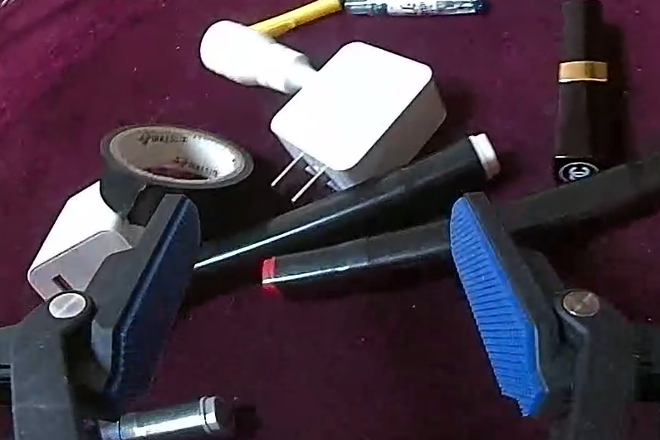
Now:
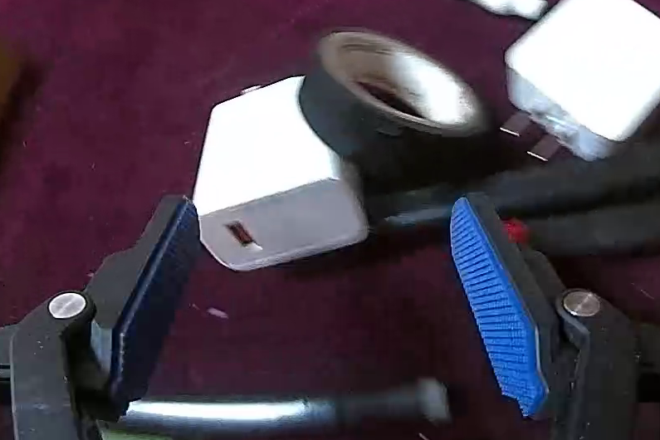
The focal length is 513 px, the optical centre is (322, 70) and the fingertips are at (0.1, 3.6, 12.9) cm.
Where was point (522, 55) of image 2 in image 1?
[279, 118]
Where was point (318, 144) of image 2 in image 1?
[109, 211]
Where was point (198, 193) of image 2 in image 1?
[37, 260]
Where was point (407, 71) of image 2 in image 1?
[198, 152]
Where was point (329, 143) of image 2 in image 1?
[114, 209]
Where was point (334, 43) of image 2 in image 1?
[125, 136]
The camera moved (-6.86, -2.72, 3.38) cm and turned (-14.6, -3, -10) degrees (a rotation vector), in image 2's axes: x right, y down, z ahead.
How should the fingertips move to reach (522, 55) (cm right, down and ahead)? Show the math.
In image 1: (279, 118)
Lens distortion: small
With the camera's turn undone = (279, 118) rotated by (14.6, 3, 10) degrees = (309, -19)
Parallax in x = 309 - 522 = -213 px
Pixels from centre = 309 - 322 = -13 px
Depth = (focal length * move right - pixels from centre * move ahead) / parallax = (513 * (-6.86) - (-13) * 3.38) / (-213) = (-3519.18 - (-43.94)) / (-213) = -3475.24 / (-213) = 16.3 cm
Right of the camera: about 6.7 cm
Down from the camera: about -0.5 cm
From the fingertips = (right, down, depth) - fingertips = (6.7, -0.5, 16.3) - (0.1, 3.6, 12.9) = (6.6, -4.1, 3.4) cm
Is that point where the fingertips would close? no
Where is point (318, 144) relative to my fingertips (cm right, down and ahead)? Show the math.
In image 1: (109, 211)
Lens distortion: too large to triangulate
Depth by eye: about 14.1 cm
Right of the camera = (x - centre x) * depth / focal length = (318 - 322) * 14.1 / 513 = -0.1 cm
Down from the camera = (y - centre y) * depth / focal length = (144 - 70) * 14.1 / 513 = 2.0 cm
From the fingertips = (right, down, depth) - fingertips = (-0.1, 2.0, 14.1) - (0.1, 3.6, 12.9) = (-0.2, -1.6, 1.2) cm
Is that point where the fingertips would close? no
